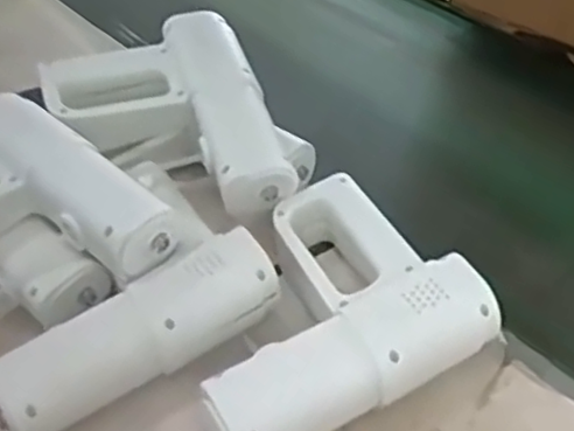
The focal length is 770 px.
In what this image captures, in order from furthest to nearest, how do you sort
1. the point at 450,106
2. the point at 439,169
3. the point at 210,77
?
1. the point at 450,106
2. the point at 439,169
3. the point at 210,77

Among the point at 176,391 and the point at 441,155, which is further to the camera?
the point at 441,155

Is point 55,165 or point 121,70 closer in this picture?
point 55,165

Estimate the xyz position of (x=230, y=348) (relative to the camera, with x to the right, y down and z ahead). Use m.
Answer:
(-0.043, 0.100, 0.586)

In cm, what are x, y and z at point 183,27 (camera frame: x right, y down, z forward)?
(-9.8, -17.9, 72.6)

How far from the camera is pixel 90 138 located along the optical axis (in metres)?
0.681

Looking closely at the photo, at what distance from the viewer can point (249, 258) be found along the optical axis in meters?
0.572

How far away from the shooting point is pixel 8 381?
1.682 feet

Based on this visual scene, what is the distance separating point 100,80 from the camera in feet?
2.274

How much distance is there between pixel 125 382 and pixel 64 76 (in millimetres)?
290

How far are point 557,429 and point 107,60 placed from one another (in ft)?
1.565

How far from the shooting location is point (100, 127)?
67.7cm

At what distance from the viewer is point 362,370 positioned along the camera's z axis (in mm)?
504

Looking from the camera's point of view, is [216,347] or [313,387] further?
[216,347]

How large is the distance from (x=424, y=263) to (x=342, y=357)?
113 mm

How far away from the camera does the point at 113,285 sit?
0.596 metres

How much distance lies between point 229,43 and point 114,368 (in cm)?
32.6

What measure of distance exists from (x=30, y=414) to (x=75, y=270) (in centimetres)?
12.4

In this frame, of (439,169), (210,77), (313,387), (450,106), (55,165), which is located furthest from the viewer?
(450,106)

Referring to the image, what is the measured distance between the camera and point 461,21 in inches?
42.05

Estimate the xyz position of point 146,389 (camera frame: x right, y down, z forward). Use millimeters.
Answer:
(-101, 124, 555)

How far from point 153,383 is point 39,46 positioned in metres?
0.695

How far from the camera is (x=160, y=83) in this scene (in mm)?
729
